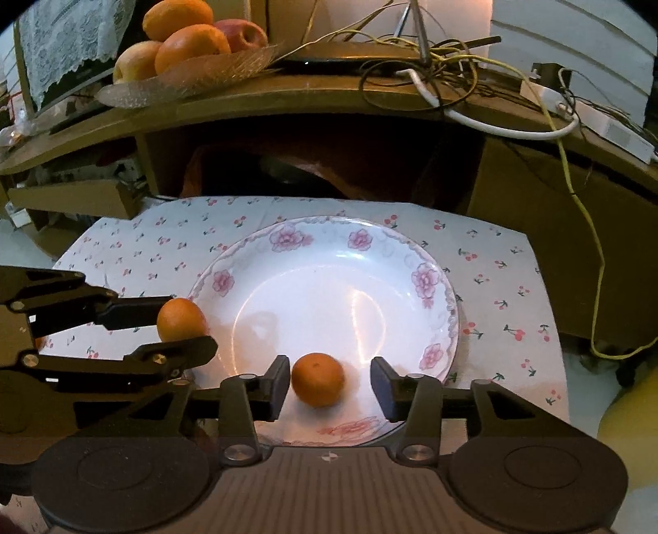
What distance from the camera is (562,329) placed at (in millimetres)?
355

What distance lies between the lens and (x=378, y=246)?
0.235 meters

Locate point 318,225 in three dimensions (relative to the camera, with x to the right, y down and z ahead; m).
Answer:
(-0.010, -0.052, 0.246)

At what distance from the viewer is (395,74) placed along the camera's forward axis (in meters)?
0.277

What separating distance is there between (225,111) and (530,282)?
0.327 metres

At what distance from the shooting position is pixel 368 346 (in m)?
0.197

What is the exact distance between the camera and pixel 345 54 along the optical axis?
30.0 cm

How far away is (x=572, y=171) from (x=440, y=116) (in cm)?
14.4

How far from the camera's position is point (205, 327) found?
16.8cm

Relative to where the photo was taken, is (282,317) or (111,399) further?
(282,317)

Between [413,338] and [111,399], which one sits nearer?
[111,399]

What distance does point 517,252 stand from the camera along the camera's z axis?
25.7 cm

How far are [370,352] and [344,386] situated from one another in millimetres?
30

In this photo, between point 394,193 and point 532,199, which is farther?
point 394,193

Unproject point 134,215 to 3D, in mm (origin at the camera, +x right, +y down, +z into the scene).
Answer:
(-267, -99, 342)

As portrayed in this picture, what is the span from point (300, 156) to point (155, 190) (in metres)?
0.214

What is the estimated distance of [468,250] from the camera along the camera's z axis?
25.9 centimetres

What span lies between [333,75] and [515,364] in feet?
1.115

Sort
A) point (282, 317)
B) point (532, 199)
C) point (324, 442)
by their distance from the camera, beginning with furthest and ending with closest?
point (532, 199), point (282, 317), point (324, 442)

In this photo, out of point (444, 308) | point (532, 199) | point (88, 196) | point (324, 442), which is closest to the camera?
point (324, 442)

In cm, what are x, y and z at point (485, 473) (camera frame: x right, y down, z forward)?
(2.9, 3.5, 4.5)

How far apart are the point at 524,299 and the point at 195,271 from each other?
294mm

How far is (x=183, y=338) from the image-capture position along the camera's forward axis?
0.510 ft
